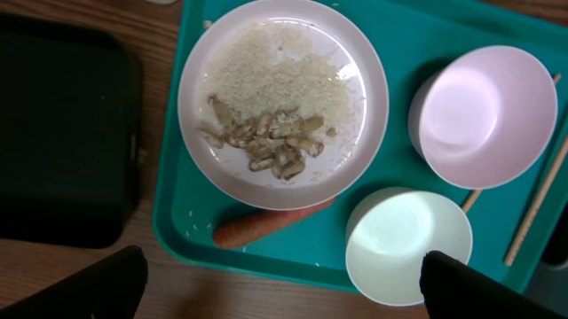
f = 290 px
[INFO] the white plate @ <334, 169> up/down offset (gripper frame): Down: 6.0 cm.
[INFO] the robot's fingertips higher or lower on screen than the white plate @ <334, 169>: Lower.
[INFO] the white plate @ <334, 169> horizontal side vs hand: Right.
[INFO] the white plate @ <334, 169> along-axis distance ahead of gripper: 17.9 cm.
